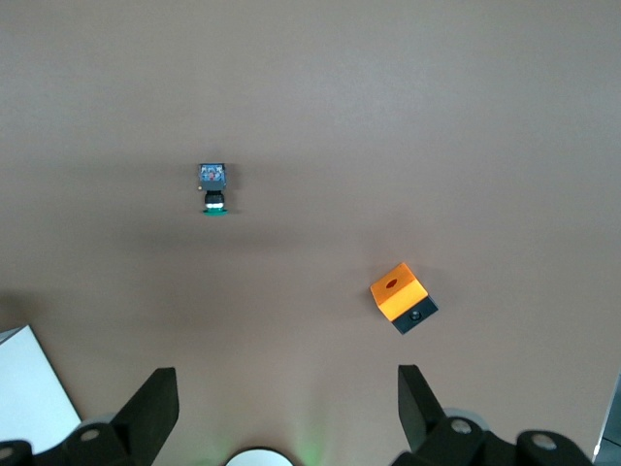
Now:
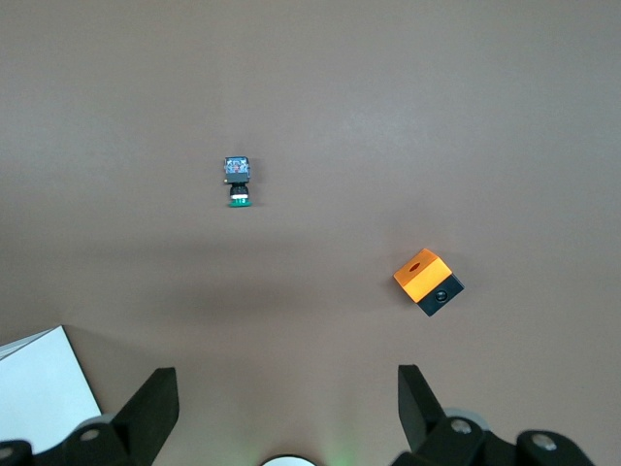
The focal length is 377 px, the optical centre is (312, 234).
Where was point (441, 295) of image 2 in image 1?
[415, 315]
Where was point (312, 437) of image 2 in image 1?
[284, 432]
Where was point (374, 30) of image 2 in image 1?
[365, 31]
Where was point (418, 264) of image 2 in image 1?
[395, 281]
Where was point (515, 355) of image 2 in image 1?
[482, 365]
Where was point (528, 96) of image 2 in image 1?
[522, 113]
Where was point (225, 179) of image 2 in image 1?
[200, 186]
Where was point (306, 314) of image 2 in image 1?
[281, 321]
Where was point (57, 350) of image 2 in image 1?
[26, 351]
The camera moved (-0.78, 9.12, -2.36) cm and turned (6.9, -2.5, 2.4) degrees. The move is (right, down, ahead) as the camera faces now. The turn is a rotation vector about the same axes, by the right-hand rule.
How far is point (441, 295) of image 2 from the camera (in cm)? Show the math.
Same point in image 1: (415, 315)
Lens distortion: small
Corrected for the turn = (415, 315) rotated by (-6.9, 2.5, -2.4) degrees = (441, 360)
Parallax in y = 360 - 295 = 65 px
Pixels from centre = 360 - 234 = 126 px
Depth = (focal length × move down - pixels from centre × move ahead) / parallax = (377 × 9.12 - 126 × (-2.36)) / 65 = (3438.24 - (-297.36)) / 65 = 3735.6 / 65 = 57.5 cm
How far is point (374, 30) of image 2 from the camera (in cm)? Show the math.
Same point in image 1: (365, 31)
Lens distortion: small
Corrected for the turn = (365, 31) rotated by (-6.9, 2.5, -2.4) degrees = (371, 83)
Parallax in y = 83 - 30 = 53 px
Pixels from centre = 83 - 234 = -151 px
Depth = (focal length × move down - pixels from centre × move ahead) / parallax = (377 × 9.12 - (-151) × (-2.36)) / 53 = (3438.24 - 356.36) / 53 = 3081.88 / 53 = 58.1 cm
